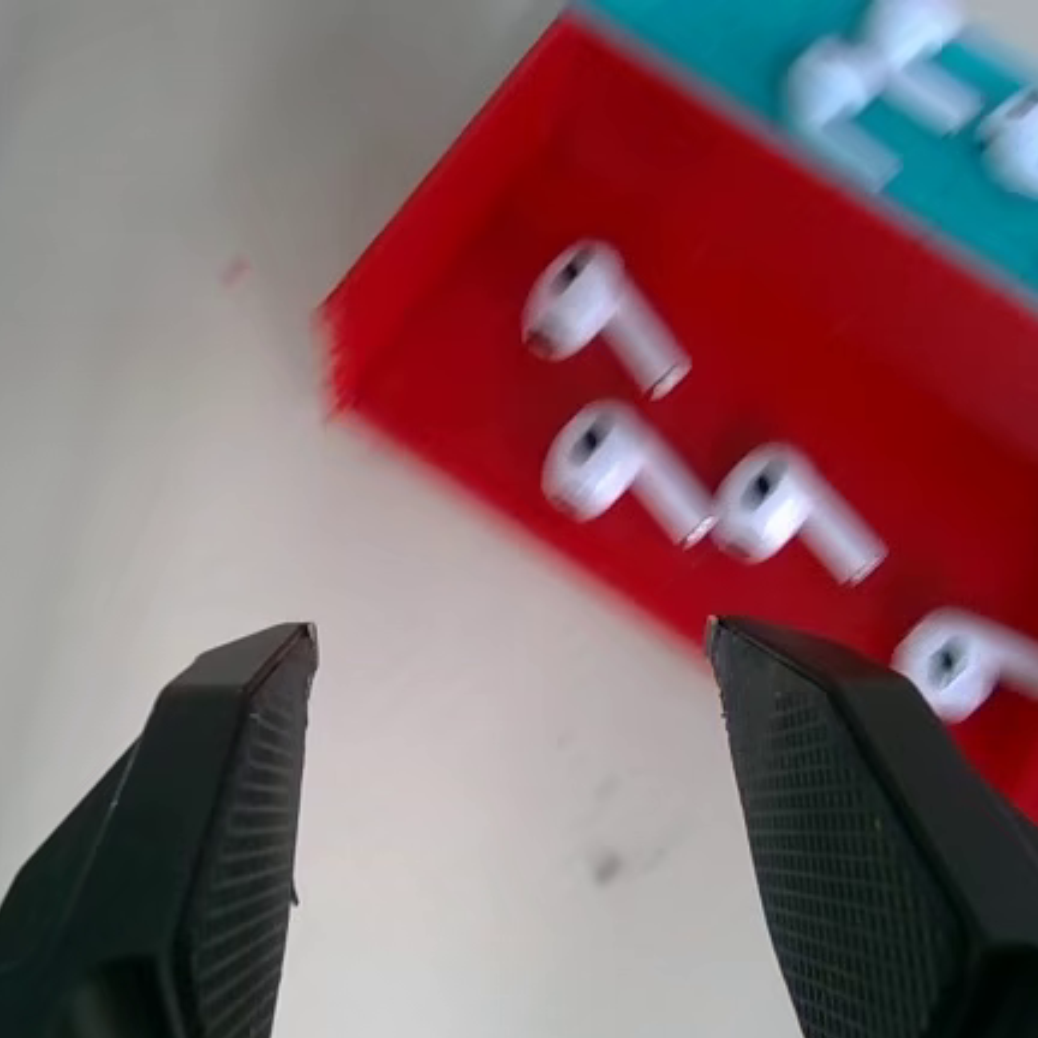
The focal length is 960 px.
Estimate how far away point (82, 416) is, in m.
0.186
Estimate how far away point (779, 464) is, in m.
0.174
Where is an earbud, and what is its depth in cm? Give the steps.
Position in the image: (585, 299)
Opposite edges: (544, 272), (665, 392)
Size in the image = √((665 - 544)² + (392 - 272)²) = 170 px
Real size ≈ 3.2 cm
Depth = focal length × real size / size in the image = 960 × 3.2 / 170 = 18.1 cm
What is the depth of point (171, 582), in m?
0.181
